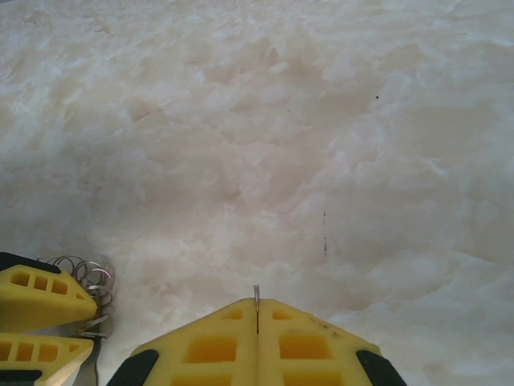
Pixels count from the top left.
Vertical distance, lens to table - 213 mm
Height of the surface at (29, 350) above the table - 57 mm
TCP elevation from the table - 117 mm
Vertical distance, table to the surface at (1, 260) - 68 mm
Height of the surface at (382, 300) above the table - 0 mm
